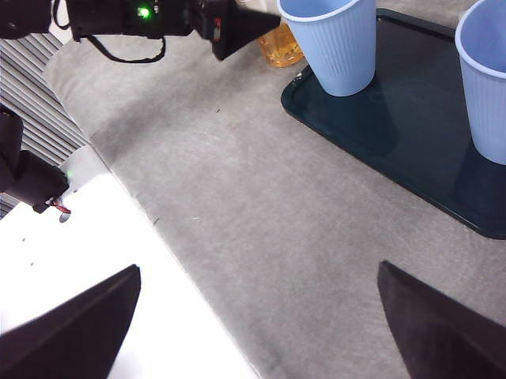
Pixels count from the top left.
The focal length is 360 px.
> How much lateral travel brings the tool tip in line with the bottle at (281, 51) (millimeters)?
Right: 27mm.
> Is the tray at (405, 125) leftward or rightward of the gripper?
Right.
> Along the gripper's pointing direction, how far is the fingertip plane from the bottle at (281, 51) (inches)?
Roughly 13.8in.
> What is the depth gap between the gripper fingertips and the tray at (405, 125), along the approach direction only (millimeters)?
Roughly 225mm.
